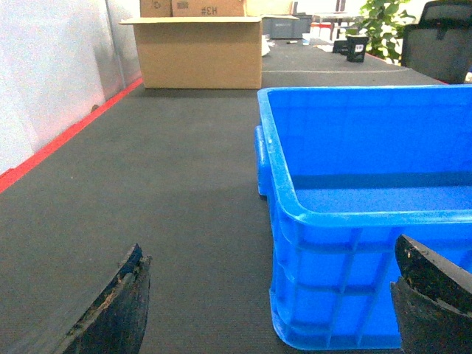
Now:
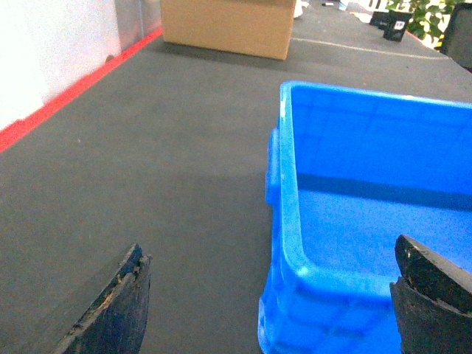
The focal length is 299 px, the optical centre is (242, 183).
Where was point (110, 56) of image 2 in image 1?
[95, 105]
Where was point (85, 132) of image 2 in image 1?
[76, 170]
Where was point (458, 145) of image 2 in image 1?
[431, 125]
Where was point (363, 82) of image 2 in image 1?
hidden
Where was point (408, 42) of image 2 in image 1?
[370, 61]
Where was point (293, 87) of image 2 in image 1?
[269, 91]
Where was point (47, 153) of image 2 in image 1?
[41, 192]
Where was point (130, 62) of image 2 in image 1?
[115, 107]
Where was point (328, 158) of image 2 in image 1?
[313, 156]
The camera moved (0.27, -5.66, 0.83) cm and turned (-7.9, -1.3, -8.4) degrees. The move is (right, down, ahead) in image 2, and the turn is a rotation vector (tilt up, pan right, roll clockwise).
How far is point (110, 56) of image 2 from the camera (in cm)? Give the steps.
In image 1: (95, 105)
Lens distortion: small
With the camera's turn undone = (95, 105) rotated by (7.9, 1.3, 8.4) degrees = (112, 39)
Disparity in y = 39 - 56 = -17 px
Pixels from centre = 39 - 183 = -144 px
Depth = (focal length × move down - pixels from centre × move ahead) / disparity = (299 × (-5.66) - (-144) × 0.83) / (-17) = (-1692.34 - (-119.52)) / (-17) = -1572.82 / (-17) = 92.5 cm
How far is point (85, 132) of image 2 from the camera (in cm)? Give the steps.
In image 1: (76, 170)
Lens distortion: small
With the camera's turn undone = (76, 170) rotated by (7.9, 1.3, 8.4) degrees = (88, 105)
Disparity in y = 105 - 132 = -27 px
Pixels from centre = 105 - 183 = -78 px
Depth = (focal length × move down - pixels from centre × move ahead) / disparity = (299 × (-5.66) - (-78) × 0.83) / (-27) = (-1692.34 - (-64.74)) / (-27) = -1627.6 / (-27) = 60.3 cm
